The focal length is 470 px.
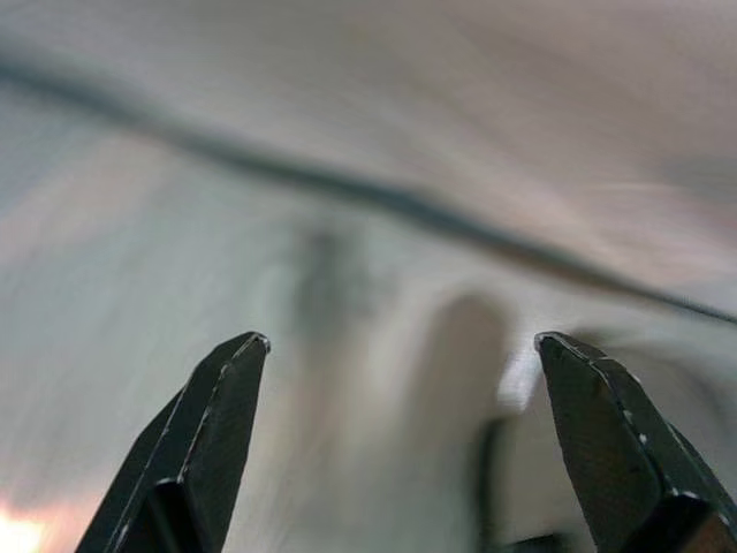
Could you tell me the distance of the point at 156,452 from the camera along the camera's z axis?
0.232 ft

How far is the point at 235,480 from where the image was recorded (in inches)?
3.47

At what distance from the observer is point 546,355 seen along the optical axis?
4.40 inches

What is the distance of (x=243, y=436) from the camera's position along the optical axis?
0.315 ft

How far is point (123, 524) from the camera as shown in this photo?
0.06 m

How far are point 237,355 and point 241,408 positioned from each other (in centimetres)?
1.3

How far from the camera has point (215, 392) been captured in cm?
8.2

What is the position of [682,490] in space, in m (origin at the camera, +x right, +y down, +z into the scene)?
(0.044, 0.031, 0.067)

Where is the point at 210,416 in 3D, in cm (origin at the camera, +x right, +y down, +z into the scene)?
(-2.8, 2.4, 7.9)

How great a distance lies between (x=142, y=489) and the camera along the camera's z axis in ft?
0.22

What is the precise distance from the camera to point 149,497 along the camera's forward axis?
65 mm

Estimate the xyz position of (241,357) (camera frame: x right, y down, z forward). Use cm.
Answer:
(-2.5, 1.6, 9.1)

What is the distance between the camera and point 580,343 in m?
0.10
